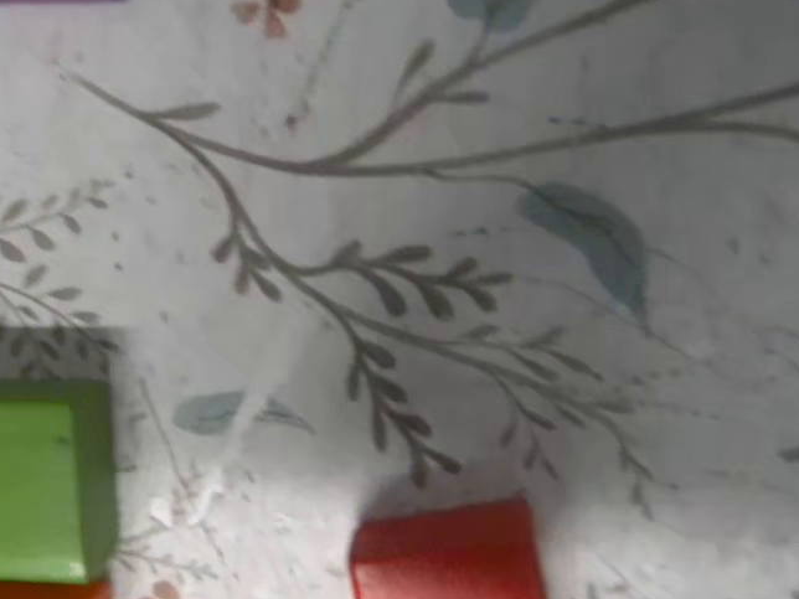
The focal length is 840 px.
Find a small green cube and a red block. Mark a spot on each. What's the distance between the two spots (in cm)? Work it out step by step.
Small green cube: at (8, 444), depth ≈ 13.6 cm
Red block: at (446, 573), depth ≈ 12.7 cm
Offset in the image plane ≈ 7.2 cm
Depth offset = 13.6 - 12.7 = 0.9 cm
Straight-line distance = sqrt(offset in the image plane^2 + depth offset^2) = sqrt(7.2^2 + 0.9^2) = 7.3 cm
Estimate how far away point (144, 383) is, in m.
0.147
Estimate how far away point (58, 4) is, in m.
0.139
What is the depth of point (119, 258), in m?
0.144
